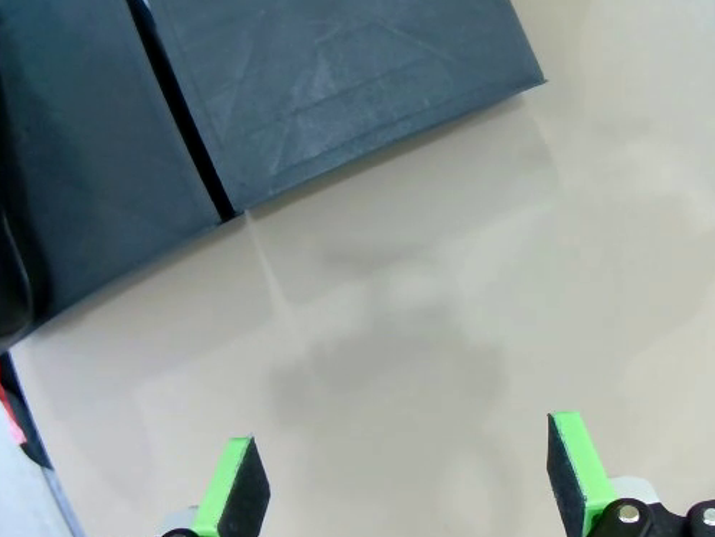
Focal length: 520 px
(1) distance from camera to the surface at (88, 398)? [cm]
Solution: 38.3cm
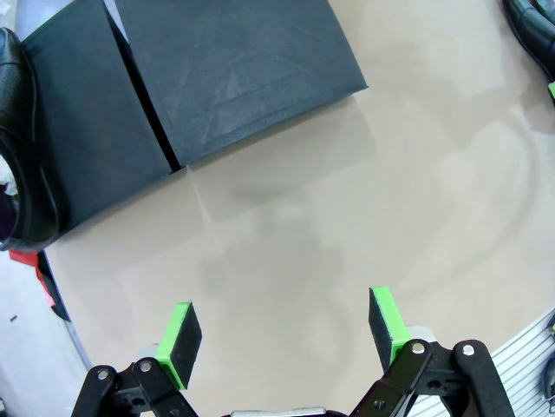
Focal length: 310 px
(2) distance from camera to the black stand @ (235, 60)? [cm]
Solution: 29.0cm
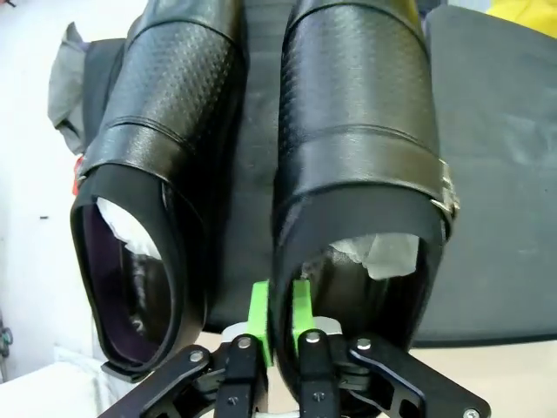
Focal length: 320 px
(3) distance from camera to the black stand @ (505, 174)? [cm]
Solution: 18.0cm
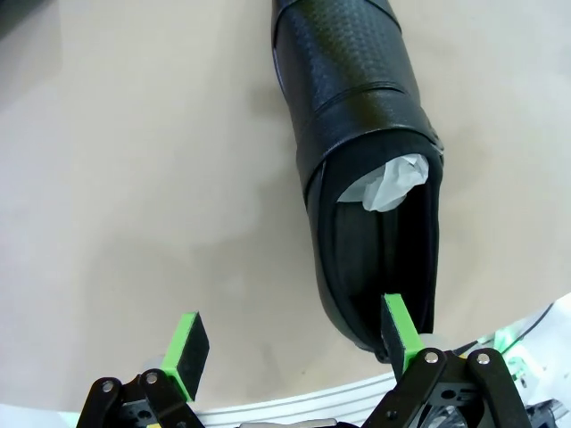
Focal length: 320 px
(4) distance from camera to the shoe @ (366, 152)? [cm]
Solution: 12.8cm
